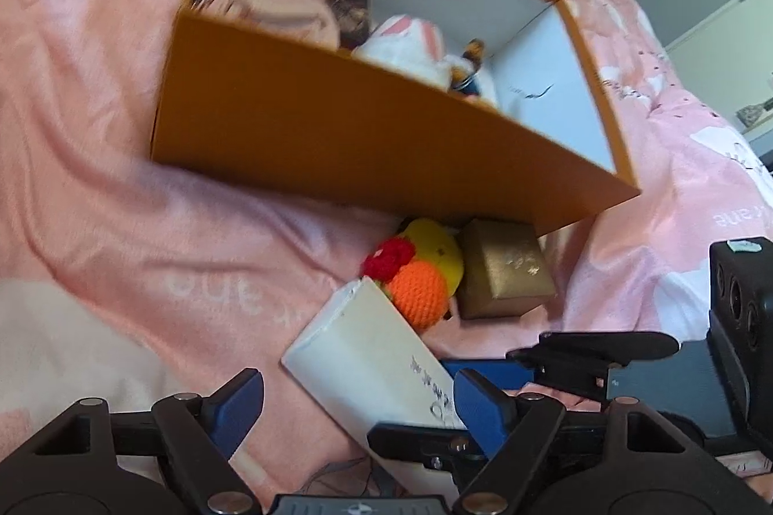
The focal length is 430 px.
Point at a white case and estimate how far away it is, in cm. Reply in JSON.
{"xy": [369, 356], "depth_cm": 19.1}
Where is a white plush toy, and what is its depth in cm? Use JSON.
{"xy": [407, 40], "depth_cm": 23.4}
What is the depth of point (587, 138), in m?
0.294
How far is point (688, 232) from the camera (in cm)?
32.7
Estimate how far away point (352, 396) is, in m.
0.189
